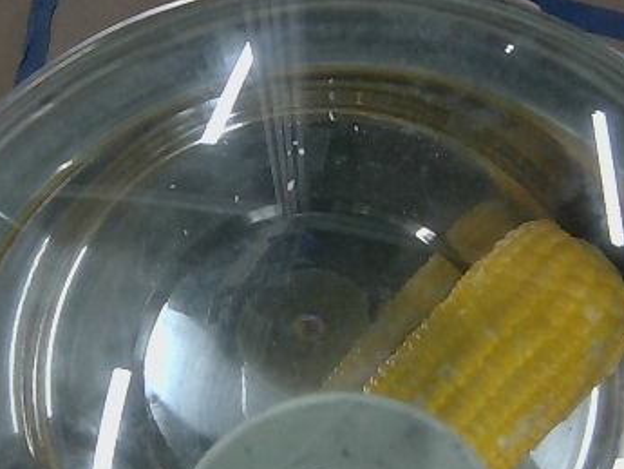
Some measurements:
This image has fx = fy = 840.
1. From where this photo was taken, how far away is pixel (x=458, y=100)? Measure in m.
0.218
2. Quick one: how much further out is pixel (x=576, y=8) than the yellow corn cob at pixel (x=538, y=350)? Measure in m.
0.088
3. Tell me which of pixel (x=364, y=341) and pixel (x=69, y=178) is more distant from the lens.
pixel (x=364, y=341)
